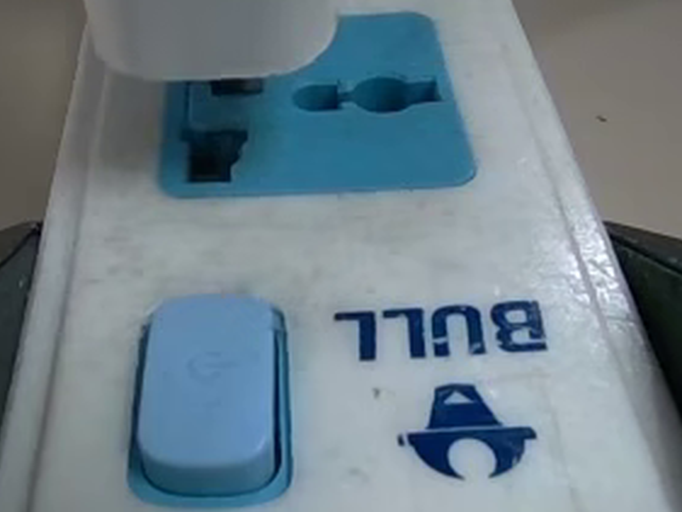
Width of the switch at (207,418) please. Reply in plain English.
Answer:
The width across the switch at (207,418) works out to 11 mm.
